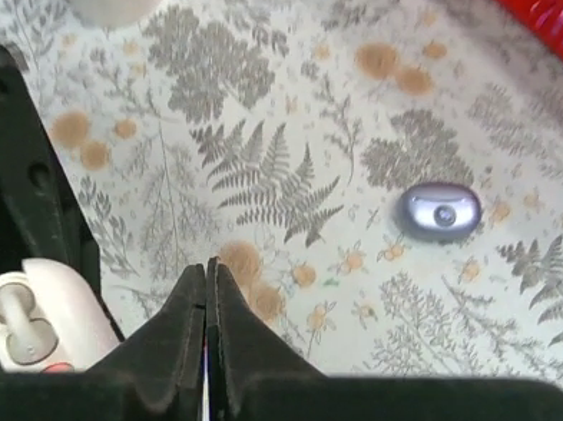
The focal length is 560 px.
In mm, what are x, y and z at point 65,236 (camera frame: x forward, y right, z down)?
(197, -79, 10)

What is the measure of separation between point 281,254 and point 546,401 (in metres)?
0.453

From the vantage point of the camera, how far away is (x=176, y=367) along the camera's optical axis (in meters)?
0.081

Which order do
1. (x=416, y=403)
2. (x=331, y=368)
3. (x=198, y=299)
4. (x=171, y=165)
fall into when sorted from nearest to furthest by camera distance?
(x=416, y=403) < (x=198, y=299) < (x=331, y=368) < (x=171, y=165)

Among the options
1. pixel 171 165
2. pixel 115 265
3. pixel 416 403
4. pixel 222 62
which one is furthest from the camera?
pixel 222 62

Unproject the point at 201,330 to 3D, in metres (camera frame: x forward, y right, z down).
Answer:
(0.100, -0.014, 0.021)

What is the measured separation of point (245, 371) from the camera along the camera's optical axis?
8.0 centimetres

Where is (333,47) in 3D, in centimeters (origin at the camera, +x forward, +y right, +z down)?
(55.6, 4.9, -15.8)

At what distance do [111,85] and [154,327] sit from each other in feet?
1.626

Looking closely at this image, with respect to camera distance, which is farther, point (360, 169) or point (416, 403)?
point (360, 169)

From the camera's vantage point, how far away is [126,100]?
1.776ft

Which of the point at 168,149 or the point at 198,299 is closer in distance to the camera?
the point at 198,299

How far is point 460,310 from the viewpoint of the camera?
0.471 metres

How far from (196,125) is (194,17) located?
0.411 ft

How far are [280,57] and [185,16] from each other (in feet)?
0.369

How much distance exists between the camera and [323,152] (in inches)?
20.41

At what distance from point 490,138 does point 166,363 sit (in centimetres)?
48.9

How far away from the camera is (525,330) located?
0.465 m

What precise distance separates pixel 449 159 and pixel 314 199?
0.123 m

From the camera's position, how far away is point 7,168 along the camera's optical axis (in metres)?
0.186

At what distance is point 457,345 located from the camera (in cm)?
46.1

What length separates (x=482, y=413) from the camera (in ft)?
0.114

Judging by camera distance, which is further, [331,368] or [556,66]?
[556,66]
